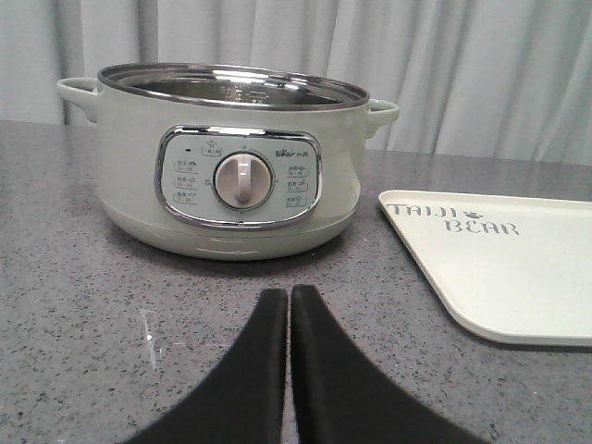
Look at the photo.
**Question:** i need the depth for the spot at pixel (573, 380)
(Unit: centimetres) Tell me briefly.
**Answer:** Approximately 28.2 centimetres.

**Question:** i need the depth for the spot at pixel (98, 97)
(Unit: centimetres) Tell me briefly.
**Answer:** Approximately 35.8 centimetres.

**Question:** i need the depth for the spot at pixel (517, 99)
(Unit: centimetres) Tell me briefly.
**Answer:** Approximately 77.6 centimetres.

**Question:** i need the depth for the spot at pixel (224, 339)
(Unit: centimetres) Tell me briefly.
**Answer:** Approximately 28.8 centimetres.

